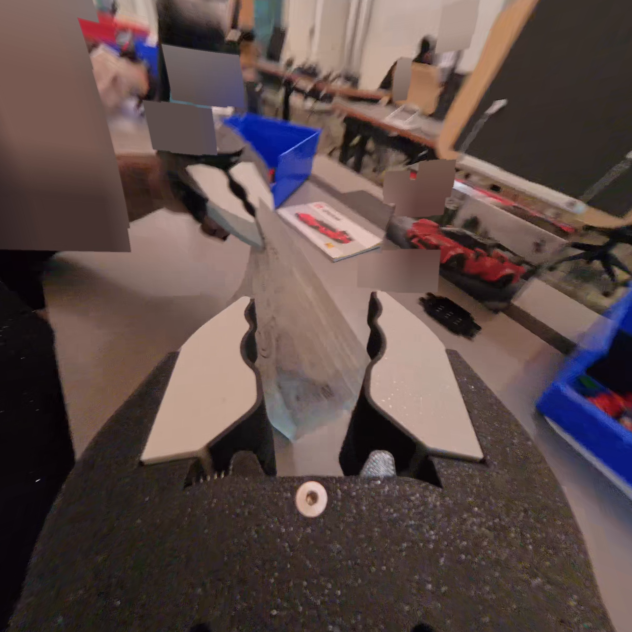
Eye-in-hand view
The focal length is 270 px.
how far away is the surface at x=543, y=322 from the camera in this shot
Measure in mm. approx. 450 millimeters
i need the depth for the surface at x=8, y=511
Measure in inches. approx. 7.0 inches
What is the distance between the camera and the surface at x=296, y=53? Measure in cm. approx. 493.5 centimeters
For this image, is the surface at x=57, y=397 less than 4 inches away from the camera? nope
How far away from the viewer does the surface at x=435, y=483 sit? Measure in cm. approx. 5.7 centimeters
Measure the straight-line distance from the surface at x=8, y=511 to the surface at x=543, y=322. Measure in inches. approx. 26.1 inches
